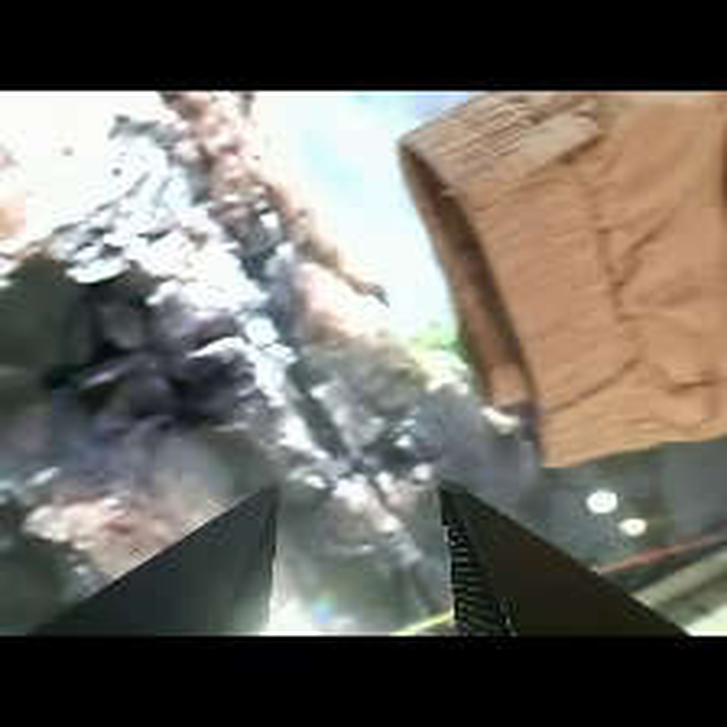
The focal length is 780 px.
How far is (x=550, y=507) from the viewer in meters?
0.34

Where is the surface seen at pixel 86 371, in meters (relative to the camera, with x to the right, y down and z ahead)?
(-0.093, -0.002, 0.287)

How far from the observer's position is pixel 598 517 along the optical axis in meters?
0.35

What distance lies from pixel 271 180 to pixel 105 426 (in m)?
0.11

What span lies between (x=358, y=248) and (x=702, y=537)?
0.701ft

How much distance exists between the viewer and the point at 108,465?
0.966 ft

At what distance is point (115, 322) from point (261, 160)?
0.08 meters

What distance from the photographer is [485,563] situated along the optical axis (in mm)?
130

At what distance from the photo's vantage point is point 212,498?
1.004 feet

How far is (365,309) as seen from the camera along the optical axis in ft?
1.02

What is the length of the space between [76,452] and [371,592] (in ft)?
0.44

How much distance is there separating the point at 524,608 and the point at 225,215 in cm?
21.4

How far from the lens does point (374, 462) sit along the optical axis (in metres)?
0.32

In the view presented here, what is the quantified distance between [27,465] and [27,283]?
0.07m

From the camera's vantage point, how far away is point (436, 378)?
32.3 centimetres

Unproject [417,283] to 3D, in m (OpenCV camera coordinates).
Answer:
(0.032, -0.037, 0.315)

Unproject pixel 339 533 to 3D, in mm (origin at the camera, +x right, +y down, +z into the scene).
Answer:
(0, 65, 321)

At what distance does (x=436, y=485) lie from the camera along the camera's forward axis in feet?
1.08
